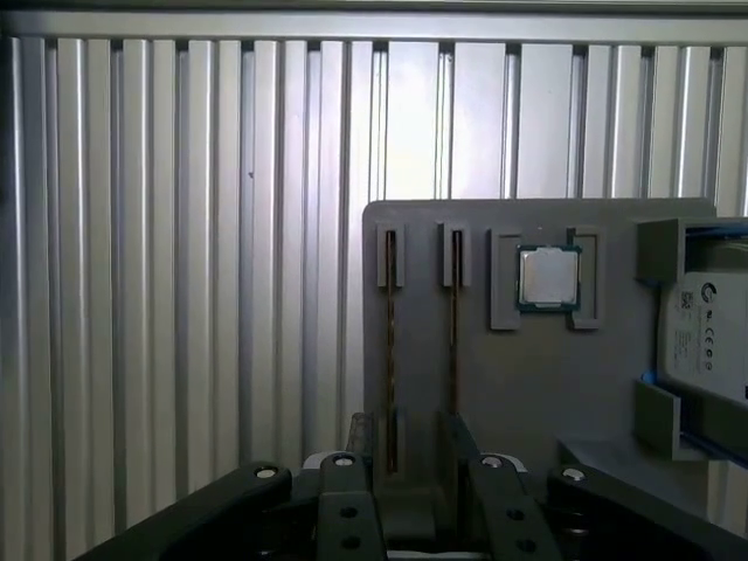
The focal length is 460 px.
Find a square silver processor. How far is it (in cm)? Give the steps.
Location: (549, 269)
Edges: (548, 247), (548, 307)
Span in pixels = 307 − 247 = 60 px
Physical span ≈ 3.4 cm
Distance from the camera = focal length × physical span / span in pixels = 460 × 3.4 / 60 = 26.1 cm
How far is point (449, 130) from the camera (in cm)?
27.2
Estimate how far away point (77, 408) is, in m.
0.28
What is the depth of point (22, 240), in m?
0.28
